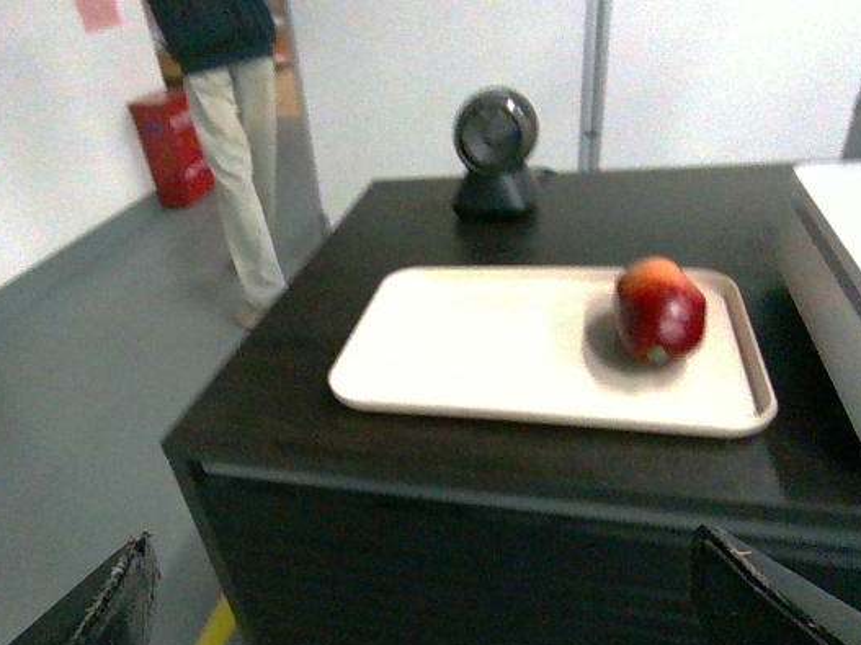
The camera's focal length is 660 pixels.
Query: how far from the mango at (657, 306) are the gripper tips right now
A. 16.1 inches
B. 9.0 inches
Result: A
